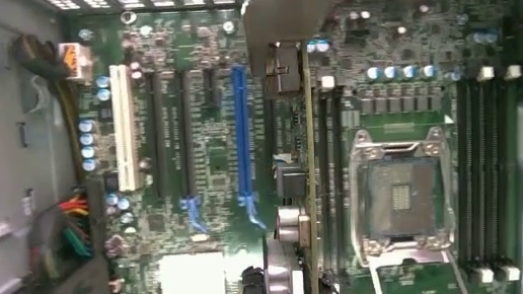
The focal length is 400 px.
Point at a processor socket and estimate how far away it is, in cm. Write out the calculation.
Location: (400, 184)
Edge pixels: (351, 198), (450, 194)
Size in pixels = √((450 − 351)² + (198 − 194)²) = 99 px
Actual size ≈ 7.5 cm
Distance from the camera = focal length × actual size ÷ size in pixels = 400 × 7.5 ÷ 99 = 30.3 cm
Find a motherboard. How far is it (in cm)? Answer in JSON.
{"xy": [196, 153], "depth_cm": 28.8}
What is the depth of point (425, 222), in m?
0.299
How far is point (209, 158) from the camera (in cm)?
28.9
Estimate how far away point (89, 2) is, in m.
0.254
